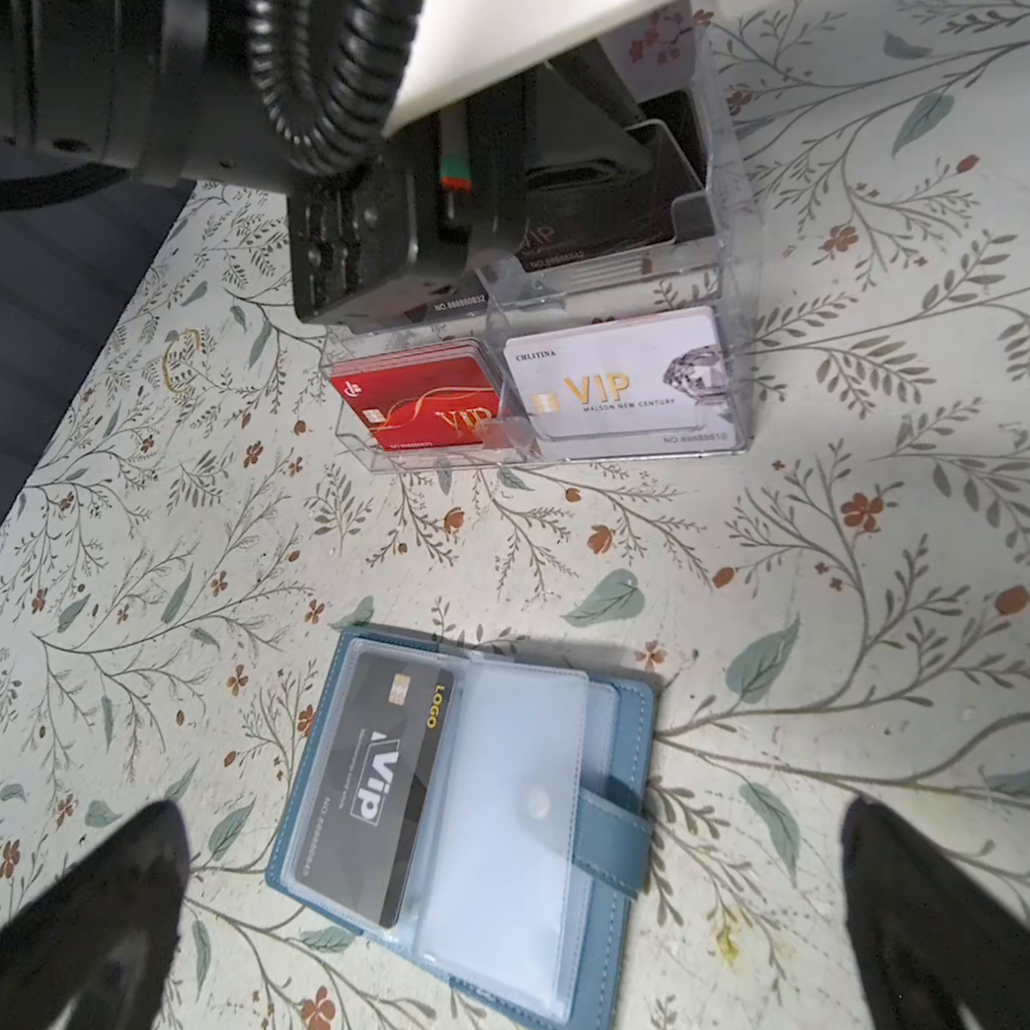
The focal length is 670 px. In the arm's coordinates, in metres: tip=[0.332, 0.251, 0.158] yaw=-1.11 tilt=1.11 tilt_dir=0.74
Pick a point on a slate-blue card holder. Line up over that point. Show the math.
Slate-blue card holder: at (616, 785)
Going straight down, the gripper lands at: (739, 878)
Gap right in the picture ≈ -0.035 m
Gap up in the picture ≈ 0.026 m
Picture right, in the arm's axes = (cos(yaw), sin(yaw)) = (cos(-1.11), sin(-1.11)) = (0.445, -0.896)
Picture up, in the arm's axes = (-sin(yaw), cos(yaw)) = (0.896, 0.445)
Move = gap right × picture right + gap up × picture up = -0.035 × (0.445, -0.896) + 0.026 × (0.896, 0.445) = (0.008, 0.043) m
Target = tip + move = (0.332, 0.251) + (0.008, 0.043) = (0.340, 0.294) m
Length of the move = √(0.008² + 0.043²) = 0.044 m
Lined up to begin with (within 0.02 m)? 0.044 ≥ 0.02, so no
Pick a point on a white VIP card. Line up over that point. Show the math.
White VIP card: at (619, 374)
Going straight down, the gripper lands at: (739, 878)
Gap right in the picture ≈ -0.008 m
Gap up in the picture ≈ 0.159 m
Picture right, in the arm's axes = (cos(yaw), sin(yaw)) = (cos(-1.11), sin(-1.11)) = (0.445, -0.896)
Picture up, in the arm's axes = (-sin(yaw), cos(yaw)) = (0.896, 0.445)
Move = gap right × picture right + gap up × picture up = -0.008 × (0.445, -0.896) + 0.159 × (0.896, 0.445) = (0.139, 0.078) m
Target = tip + move = (0.332, 0.251) + (0.139, 0.078) = (0.471, 0.329) m
Length of the move = √(0.139² + 0.078²) = 0.159 m
Lined up to begin with (within 0.02 m)? 0.159 ≥ 0.02, so no
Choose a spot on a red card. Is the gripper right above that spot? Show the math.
Red card: at (426, 397)
Going straight down, the gripper lands at: (739, 878)
Gap right in the picture ≈ -0.099 m
Gap up in the picture ≈ 0.181 m
Picture right, in the arm's axes = (cos(yaw), sin(yaw)) = (cos(-1.11), sin(-1.11)) = (0.445, -0.896)
Picture up, in the arm's axes = (-sin(yaw), cos(yaw)) = (0.896, 0.445)
Move = gap right × picture right + gap up × picture up = -0.099 × (0.445, -0.896) + 0.181 × (0.896, 0.445) = (0.118, 0.169) m
Target = tip + move = (0.332, 0.251) + (0.118, 0.169) = (0.450, 0.420) m
Length of the move = √(0.118² + 0.169²) = 0.206 m
Lined up (within 0.02 m)? 0.206 ≥ 0.02, so no
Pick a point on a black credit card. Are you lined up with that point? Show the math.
Black credit card: at (374, 785)
Going straight down, the gripper lands at: (739, 878)
Gap right in the picture ≈ -0.135 m
Gap up in the picture ≈ 0.034 m
Picture right, in the arm's axes = (cos(yaw), sin(yaw)) = (cos(-1.11), sin(-1.11)) = (0.445, -0.896)
Picture up, in the arm's axes = (-sin(yaw), cos(yaw)) = (0.896, 0.445)
Move = gap right × picture right + gap up × picture up = -0.135 × (0.445, -0.896) + 0.034 × (0.896, 0.445) = (-0.030, 0.136) m
Target = tip + move = (0.332, 0.251) + (-0.030, 0.136) = (0.302, 0.387) m
Length of the move = √((-0.030)² + 0.136²) = 0.139 m
Lined up (within 0.02 m)? 0.139 ≥ 0.02, so no
